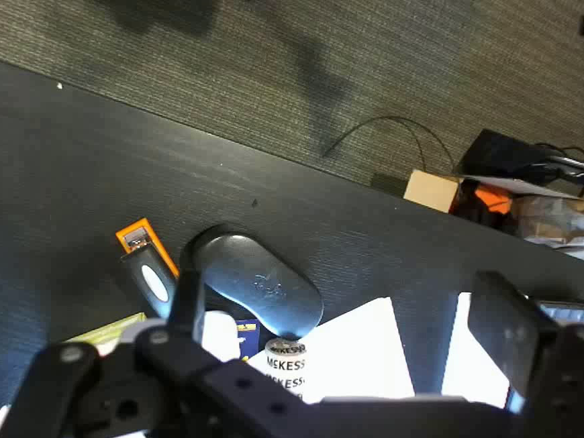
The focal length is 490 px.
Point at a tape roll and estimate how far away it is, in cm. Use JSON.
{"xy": [284, 351], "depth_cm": 55.4}
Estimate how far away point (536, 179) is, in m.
1.394
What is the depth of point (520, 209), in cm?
127.4
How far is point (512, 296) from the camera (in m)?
0.139
